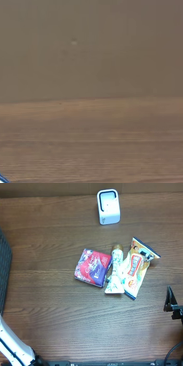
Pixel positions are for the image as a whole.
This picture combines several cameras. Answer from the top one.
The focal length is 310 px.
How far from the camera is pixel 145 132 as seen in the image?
1.706 feet

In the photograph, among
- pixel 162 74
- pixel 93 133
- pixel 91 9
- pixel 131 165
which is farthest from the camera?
pixel 162 74

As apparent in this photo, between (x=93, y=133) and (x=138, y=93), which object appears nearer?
(x=93, y=133)

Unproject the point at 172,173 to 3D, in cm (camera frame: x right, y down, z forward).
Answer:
(10.0, 10.6, 42.3)

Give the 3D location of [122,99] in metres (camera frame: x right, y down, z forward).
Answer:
(0.056, 0.016, 0.641)

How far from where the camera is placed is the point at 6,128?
20.76 inches

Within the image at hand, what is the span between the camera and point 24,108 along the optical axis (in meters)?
0.604

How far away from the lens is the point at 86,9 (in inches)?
22.81

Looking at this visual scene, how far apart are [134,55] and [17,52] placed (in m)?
0.219

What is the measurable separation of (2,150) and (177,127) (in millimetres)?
281

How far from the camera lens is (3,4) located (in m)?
0.560

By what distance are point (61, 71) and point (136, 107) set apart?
155 millimetres

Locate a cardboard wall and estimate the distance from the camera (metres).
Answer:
(95, 20), 0.589 metres

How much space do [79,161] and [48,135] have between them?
0.291ft

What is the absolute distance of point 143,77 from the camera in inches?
25.09

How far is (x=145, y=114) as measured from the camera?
583 mm

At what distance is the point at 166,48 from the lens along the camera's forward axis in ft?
2.036

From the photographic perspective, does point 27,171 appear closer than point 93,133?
Yes
